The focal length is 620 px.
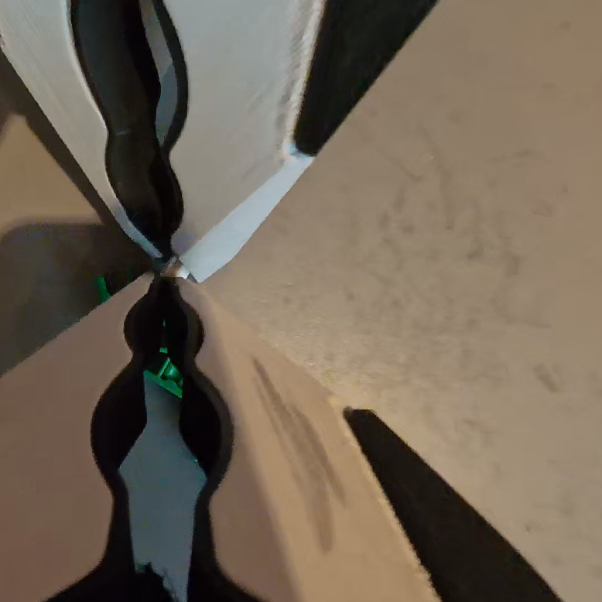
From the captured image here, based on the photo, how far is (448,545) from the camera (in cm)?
7.8

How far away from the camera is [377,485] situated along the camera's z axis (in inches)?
3.34

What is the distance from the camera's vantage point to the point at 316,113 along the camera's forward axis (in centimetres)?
9.1

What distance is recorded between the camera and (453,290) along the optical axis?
0.171 metres

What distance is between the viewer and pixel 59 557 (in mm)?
65

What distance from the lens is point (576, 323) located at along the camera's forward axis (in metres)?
0.175

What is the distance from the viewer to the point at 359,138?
0.569 feet
